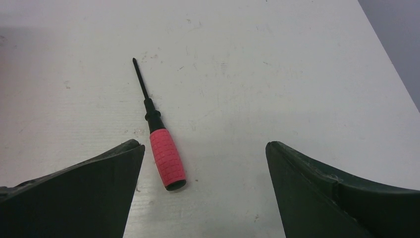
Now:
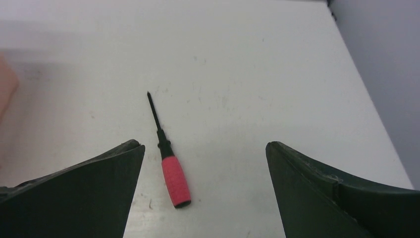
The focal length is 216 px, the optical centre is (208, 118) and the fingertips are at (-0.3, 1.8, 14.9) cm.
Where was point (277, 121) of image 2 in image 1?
[285, 90]
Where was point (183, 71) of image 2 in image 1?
[174, 35]
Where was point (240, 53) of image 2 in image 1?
[240, 15]
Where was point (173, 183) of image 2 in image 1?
[163, 159]
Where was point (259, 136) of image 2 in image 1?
[265, 107]
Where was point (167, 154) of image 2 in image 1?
[156, 127]
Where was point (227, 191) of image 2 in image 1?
[228, 169]
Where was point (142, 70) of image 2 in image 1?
[127, 35]
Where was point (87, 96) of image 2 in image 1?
[62, 64]
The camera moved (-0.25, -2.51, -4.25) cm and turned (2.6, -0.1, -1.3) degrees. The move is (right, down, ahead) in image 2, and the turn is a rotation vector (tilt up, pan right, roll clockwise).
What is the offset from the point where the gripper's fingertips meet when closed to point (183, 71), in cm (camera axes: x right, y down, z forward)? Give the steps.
Match in image 1: (174, 35)
Lens distortion: small
With the camera's turn undone = (174, 35) rotated by (-2.6, 0.1, 1.3) degrees = (177, 45)
Shift in y = 45 − 71 = -26 px
Pixels from centre = 45 − 118 = -73 px
Depth = (focal length × move down − pixels from centre × move ahead) / shift = (216 × (-2.51) − (-73) × (-4.25)) / (-26) = (-542.16 − 310.25) / (-26) = -852.41 / (-26) = 32.8 cm
Right of the camera = (x − centre x) × depth / focal length = (183 − 208) × 32.8 / 216 = -3.8 cm
Down from the camera = (y − centre y) × depth / focal length = (71 − 118) × 32.8 / 216 = -7.1 cm
From the fingertips = (right, down, depth) − fingertips = (-3.8, -7.1, 32.8) − (-0.3, 1.8, 14.9) = (-3.5, -8.9, 17.9) cm
Between the fingers? no
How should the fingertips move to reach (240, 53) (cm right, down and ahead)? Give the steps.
Match in image 1: (240, 15)
Lens distortion: small
With the camera's turn undone = (240, 15) rotated by (-2.6, 0.1, 1.3) degrees = (242, 27)
Shift in y = 27 − 53 = -26 px
Pixels from centre = 27 − 118 = -91 px
Depth = (focal length × move down − pixels from centre × move ahead) / shift = (216 × (-2.51) − (-91) × (-4.25)) / (-26) = (-542.16 − 386.75) / (-26) = -928.91 / (-26) = 35.7 cm
Right of the camera ≈ 5.3 cm
Down from the camera ≈ -10.9 cm
From the fingertips = (right, down, depth) − fingertips = (5.3, -10.9, 35.7) − (-0.3, 1.8, 14.9) = (5.6, -12.7, 20.8) cm
Between the fingers? no
